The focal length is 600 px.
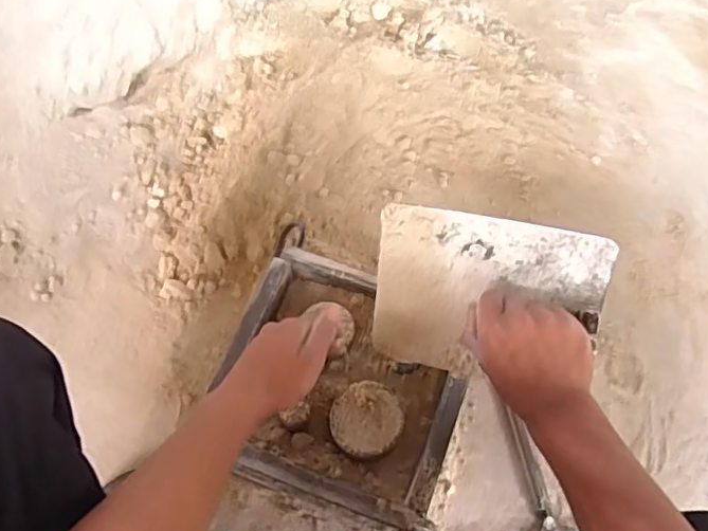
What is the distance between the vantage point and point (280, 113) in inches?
32.10

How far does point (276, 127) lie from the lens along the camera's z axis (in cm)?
81.2

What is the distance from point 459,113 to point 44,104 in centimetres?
56.9

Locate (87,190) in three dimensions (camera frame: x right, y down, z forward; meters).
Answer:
(-0.360, -0.100, 0.820)

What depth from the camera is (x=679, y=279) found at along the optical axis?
83.8cm

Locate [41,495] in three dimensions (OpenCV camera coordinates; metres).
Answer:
(-0.176, 0.130, 0.334)

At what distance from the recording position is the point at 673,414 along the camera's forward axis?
29.58 inches

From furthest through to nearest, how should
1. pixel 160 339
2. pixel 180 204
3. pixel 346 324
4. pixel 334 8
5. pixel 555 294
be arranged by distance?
pixel 334 8 → pixel 180 204 → pixel 160 339 → pixel 346 324 → pixel 555 294

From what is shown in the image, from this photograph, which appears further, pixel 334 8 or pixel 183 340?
pixel 334 8

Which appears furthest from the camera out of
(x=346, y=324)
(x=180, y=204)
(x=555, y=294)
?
(x=180, y=204)

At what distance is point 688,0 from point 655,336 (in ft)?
2.05

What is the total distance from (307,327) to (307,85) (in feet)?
1.35

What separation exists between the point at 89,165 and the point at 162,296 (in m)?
0.22

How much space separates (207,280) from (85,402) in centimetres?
20.5

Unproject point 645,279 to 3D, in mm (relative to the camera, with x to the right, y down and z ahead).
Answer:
(411, 21, 844)

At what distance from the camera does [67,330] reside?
29.18 inches

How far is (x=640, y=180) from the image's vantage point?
2.998 feet

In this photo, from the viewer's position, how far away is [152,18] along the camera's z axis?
0.81 m

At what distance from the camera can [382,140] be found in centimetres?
87.1

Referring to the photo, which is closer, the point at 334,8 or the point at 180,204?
the point at 180,204

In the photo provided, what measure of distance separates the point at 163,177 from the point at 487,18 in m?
0.61

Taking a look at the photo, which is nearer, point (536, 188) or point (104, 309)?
point (104, 309)

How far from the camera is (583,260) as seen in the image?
521 millimetres
